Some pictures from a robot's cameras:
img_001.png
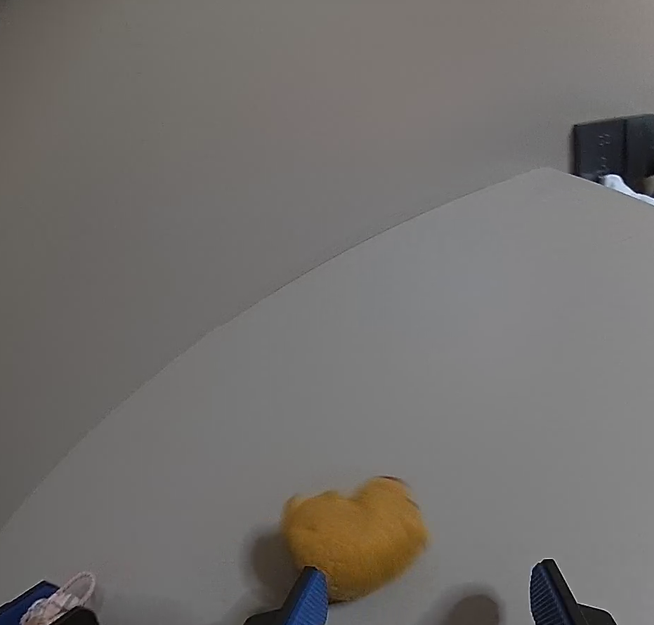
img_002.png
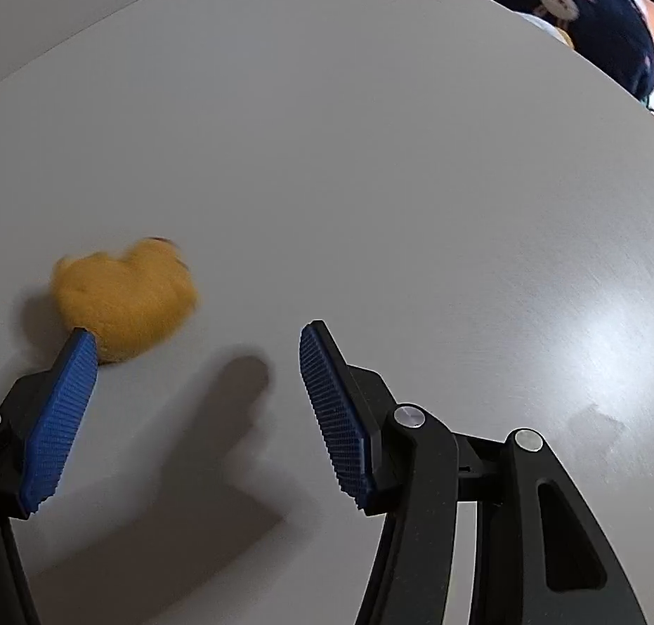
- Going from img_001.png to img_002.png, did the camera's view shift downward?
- yes
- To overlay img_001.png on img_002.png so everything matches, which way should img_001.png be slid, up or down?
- up
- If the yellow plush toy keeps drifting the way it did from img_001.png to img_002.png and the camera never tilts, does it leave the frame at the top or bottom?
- top
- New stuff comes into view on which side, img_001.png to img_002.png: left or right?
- right
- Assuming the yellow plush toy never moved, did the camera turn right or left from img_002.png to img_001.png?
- left
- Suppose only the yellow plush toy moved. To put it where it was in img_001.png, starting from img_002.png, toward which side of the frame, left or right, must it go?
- right
